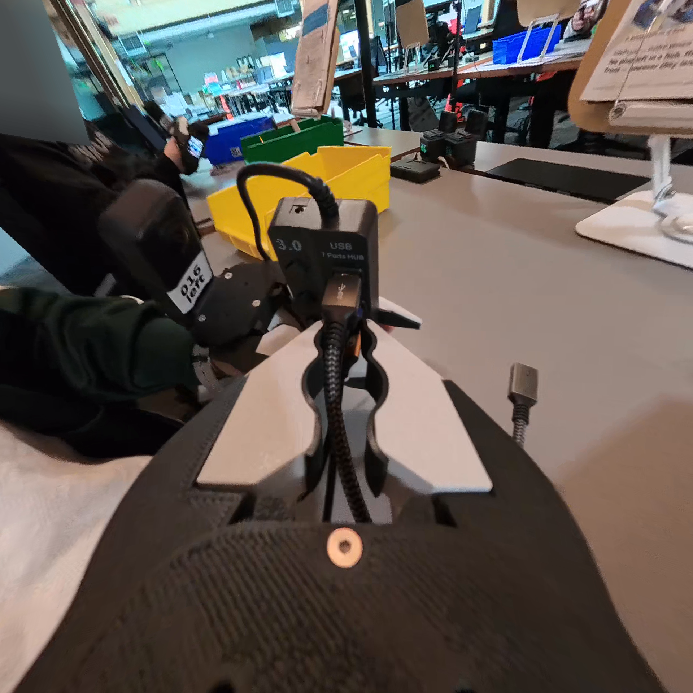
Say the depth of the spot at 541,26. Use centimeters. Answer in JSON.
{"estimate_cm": 160.0}

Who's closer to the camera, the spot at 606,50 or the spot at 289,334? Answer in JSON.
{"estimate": "spot at 289,334"}

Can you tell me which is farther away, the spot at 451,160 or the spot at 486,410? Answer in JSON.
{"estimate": "spot at 451,160"}

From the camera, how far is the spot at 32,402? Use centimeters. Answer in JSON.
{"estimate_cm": 24.2}

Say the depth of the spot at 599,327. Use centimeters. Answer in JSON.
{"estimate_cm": 29.1}

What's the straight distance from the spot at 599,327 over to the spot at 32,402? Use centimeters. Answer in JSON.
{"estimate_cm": 52.1}

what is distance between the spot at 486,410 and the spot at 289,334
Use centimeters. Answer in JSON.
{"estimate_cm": 18.3}

